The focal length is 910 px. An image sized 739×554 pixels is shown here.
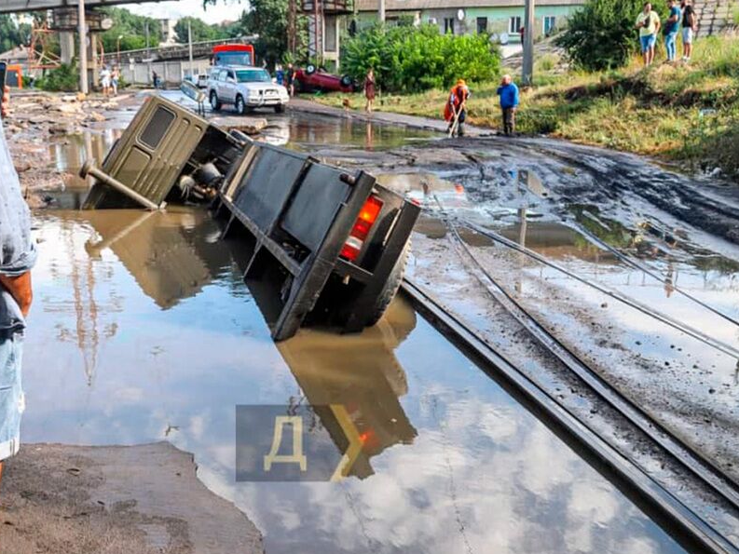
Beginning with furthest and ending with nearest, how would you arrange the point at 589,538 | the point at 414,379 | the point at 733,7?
the point at 733,7 > the point at 414,379 > the point at 589,538

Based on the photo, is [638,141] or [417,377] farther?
[638,141]

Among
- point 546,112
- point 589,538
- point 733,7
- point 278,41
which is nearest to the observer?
point 589,538

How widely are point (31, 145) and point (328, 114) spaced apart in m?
14.6

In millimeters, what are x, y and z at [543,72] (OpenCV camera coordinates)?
(6825, -8076, 36277)

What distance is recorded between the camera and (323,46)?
5789cm

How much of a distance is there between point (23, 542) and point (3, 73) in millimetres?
26391

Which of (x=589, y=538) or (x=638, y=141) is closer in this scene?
(x=589, y=538)

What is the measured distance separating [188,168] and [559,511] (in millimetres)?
10887

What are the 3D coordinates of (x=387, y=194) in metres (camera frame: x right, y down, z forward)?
(0.14, -0.68, 7.41)

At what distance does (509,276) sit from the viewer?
9403 millimetres

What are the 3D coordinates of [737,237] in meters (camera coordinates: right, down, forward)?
(4.46, -0.48, 11.38)

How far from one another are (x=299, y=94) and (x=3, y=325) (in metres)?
47.2

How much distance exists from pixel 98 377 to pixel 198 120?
7.53 metres

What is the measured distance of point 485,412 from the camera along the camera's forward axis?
5936mm

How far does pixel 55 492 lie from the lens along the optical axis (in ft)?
14.3

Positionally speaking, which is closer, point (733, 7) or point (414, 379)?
point (414, 379)

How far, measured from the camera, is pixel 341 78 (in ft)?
155

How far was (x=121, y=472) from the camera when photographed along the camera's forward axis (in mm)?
4742

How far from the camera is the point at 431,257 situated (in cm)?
1033

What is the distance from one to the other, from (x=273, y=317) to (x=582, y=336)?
2677 mm

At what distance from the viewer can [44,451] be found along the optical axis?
195 inches

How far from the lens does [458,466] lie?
513 centimetres
